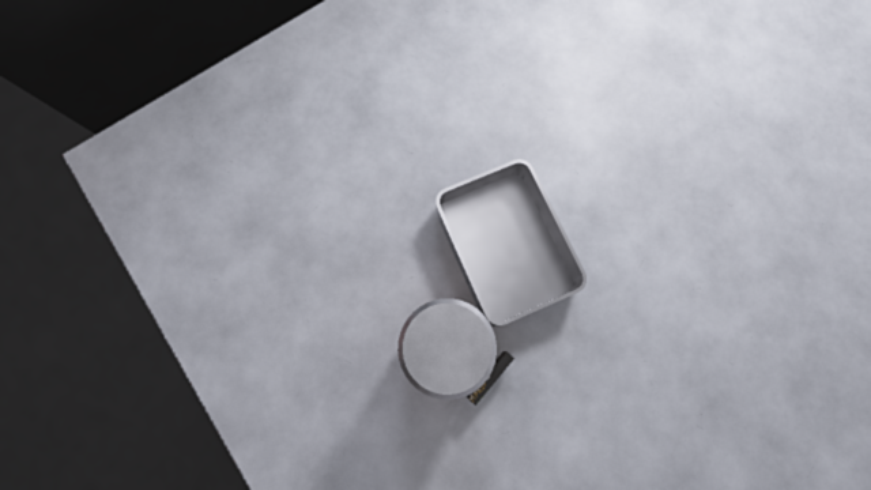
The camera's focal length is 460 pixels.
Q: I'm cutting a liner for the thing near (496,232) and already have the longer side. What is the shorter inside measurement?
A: Approx. 9 cm
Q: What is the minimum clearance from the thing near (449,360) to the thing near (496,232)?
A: Approx. 1 cm
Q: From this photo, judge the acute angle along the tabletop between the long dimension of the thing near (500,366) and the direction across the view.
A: Approx. 48°
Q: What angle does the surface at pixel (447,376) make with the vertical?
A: Approx. 90°
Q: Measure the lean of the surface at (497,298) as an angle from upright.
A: Approx. 90°
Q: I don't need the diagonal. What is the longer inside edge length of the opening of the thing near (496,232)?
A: Approx. 13 cm
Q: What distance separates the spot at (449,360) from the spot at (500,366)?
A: Approx. 10 cm
